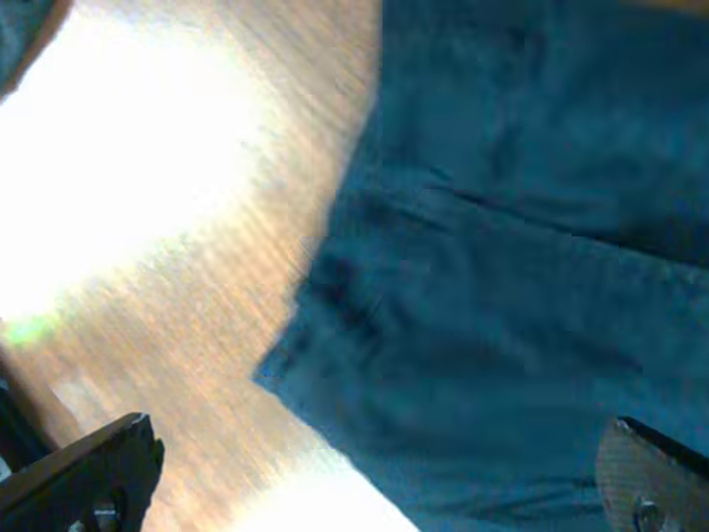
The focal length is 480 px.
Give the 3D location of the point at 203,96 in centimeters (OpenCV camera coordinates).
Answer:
(-8.0, -9.0, 25.8)

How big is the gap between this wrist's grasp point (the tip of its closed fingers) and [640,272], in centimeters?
14.2

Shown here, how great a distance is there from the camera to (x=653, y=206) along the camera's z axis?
0.18 m

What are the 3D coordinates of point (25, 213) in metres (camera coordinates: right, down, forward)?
(-0.217, -0.035, 0.326)

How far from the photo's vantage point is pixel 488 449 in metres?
0.22

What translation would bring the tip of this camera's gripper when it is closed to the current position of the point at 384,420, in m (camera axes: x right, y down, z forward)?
(0.011, 0.043, 0.147)

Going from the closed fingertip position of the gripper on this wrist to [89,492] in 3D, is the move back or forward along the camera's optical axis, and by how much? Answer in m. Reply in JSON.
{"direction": "back", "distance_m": 0.019}

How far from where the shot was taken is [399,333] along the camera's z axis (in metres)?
0.23

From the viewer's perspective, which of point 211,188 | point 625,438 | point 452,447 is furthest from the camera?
point 211,188

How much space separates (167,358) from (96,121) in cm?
14.8

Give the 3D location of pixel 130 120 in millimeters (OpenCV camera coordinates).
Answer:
(-128, -83, 279)

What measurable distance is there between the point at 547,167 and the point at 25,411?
395 millimetres

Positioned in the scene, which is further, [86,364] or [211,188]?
[86,364]

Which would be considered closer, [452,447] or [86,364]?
[452,447]

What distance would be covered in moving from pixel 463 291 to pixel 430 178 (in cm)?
5.4

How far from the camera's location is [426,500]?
23.8cm

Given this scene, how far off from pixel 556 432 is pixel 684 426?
0.164 ft

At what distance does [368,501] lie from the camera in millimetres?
268

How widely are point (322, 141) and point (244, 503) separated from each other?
0.743 feet

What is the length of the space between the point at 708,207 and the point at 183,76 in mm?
254

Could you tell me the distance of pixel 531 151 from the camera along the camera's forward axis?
19.7cm

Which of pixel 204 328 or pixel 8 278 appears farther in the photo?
pixel 8 278

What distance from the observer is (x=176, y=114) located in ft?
0.88

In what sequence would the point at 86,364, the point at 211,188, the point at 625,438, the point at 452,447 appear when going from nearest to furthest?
the point at 625,438
the point at 452,447
the point at 211,188
the point at 86,364

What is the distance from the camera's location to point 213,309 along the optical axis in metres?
0.28

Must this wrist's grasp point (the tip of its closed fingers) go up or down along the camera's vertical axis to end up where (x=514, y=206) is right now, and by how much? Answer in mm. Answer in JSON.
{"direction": "up", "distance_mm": 60}

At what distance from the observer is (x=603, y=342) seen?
0.19m
